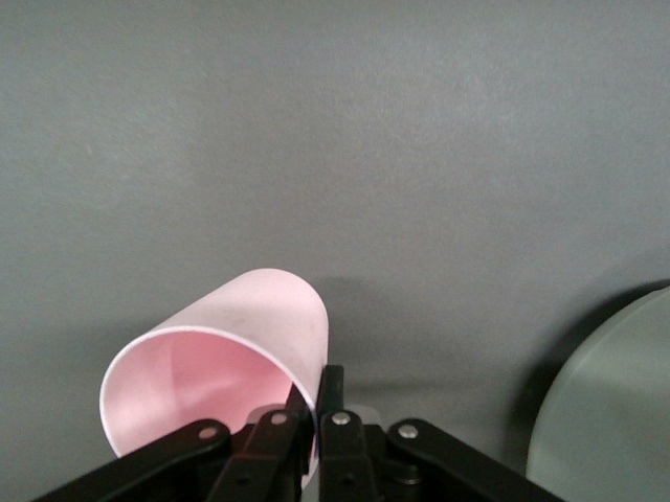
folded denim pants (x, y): not in this picture
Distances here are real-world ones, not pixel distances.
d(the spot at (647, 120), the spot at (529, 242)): 10.2 centimeters
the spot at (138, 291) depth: 25.0 centimeters
